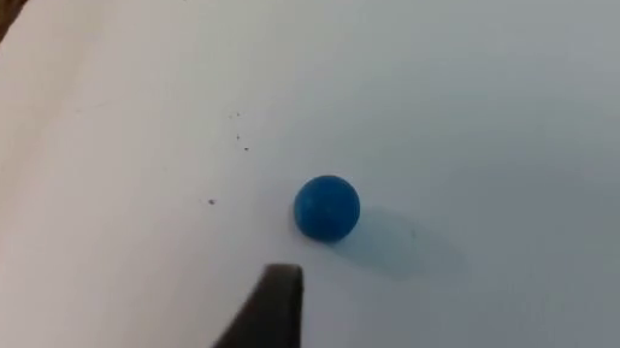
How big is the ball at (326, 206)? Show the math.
True size ≈ 4.2 cm
Edge pixels: (326, 176), (326, 241)
Size in the image = 241 - 176 = 65 px
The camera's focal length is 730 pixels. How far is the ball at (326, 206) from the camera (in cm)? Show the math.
Distance from the camera = focal length * true size / size in the image = 730 * 4.2 / 65 = 47.2 cm
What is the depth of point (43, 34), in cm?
56.8
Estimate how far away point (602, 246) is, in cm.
50.9
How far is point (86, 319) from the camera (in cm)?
44.0
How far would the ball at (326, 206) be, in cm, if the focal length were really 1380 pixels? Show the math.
Distance from the camera = focal length * true size / size in the image = 1380 * 4.2 / 65 = 89.2 cm
